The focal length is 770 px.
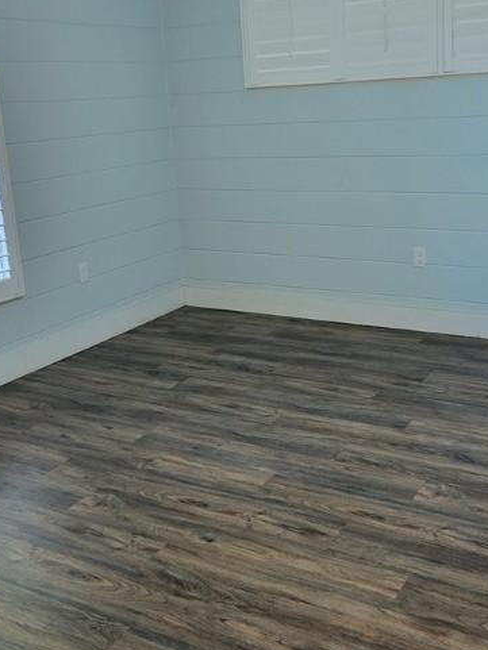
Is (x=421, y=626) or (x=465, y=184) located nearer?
(x=421, y=626)

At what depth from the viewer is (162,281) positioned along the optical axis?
5.32 metres

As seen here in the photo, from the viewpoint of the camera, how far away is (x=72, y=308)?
460 cm

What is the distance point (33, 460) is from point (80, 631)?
121 centimetres

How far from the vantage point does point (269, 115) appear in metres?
4.83

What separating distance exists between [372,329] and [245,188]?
4.10 ft

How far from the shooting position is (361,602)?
2.26m

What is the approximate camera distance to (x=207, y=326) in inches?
198

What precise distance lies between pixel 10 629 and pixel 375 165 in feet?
10.7

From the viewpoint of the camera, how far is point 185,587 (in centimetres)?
239

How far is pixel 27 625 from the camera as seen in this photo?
227 cm

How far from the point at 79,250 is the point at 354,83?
1.90 metres

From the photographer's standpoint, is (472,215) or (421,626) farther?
(472,215)

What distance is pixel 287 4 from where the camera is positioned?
15.0 ft

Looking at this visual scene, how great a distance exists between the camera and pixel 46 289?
14.4ft

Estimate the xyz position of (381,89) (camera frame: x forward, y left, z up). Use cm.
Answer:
(440, -80, 136)

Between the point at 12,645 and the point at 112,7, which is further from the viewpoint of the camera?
the point at 112,7

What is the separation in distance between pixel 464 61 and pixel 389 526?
8.71ft

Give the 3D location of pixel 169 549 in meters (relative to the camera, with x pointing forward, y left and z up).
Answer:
(2.59, 0.25, -0.74)

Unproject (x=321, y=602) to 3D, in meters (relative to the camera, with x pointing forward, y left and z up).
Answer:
(2.28, -0.23, -0.81)

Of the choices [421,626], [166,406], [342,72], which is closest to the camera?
[421,626]

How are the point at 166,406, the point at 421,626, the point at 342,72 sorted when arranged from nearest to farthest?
the point at 421,626, the point at 166,406, the point at 342,72

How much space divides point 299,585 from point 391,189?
2.78 metres
